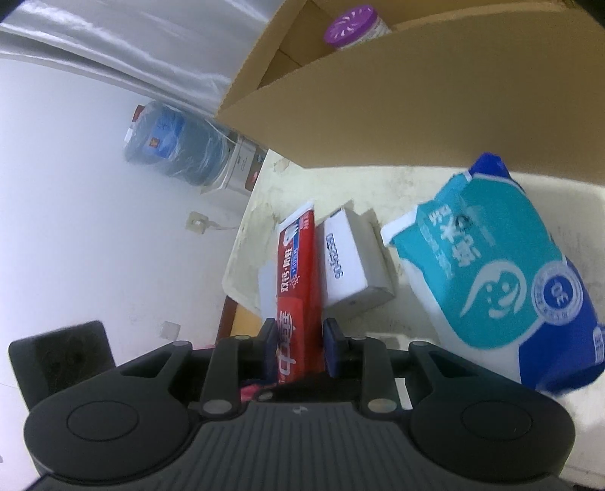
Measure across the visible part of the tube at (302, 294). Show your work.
Actual span ~ 2.3 cm
Edge pixels: (276, 296), (320, 294)
Span in pixels = sqrt((320 - 276)**2 + (296 - 294)**2) = 44 px
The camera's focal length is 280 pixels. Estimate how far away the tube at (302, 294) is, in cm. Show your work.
Depth = focal length * actual span / span in pixels = 280 * 2.3 / 44 = 14.6 cm
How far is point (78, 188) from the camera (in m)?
0.754
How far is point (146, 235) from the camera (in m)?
0.996
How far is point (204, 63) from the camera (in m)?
0.649
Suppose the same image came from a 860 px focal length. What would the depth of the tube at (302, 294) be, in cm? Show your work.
Depth = focal length * actual span / span in pixels = 860 * 2.3 / 44 = 45.0 cm
